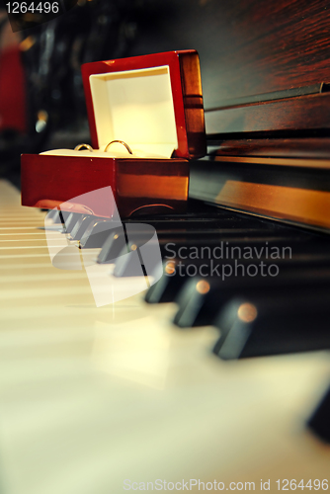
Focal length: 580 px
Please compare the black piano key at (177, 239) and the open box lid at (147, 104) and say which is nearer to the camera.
black piano key
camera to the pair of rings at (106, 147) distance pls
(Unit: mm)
367
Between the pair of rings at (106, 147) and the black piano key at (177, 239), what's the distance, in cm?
11.4
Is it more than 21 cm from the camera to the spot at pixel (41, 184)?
yes
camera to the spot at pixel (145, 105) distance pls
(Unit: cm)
38.4
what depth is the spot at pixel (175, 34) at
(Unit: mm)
492
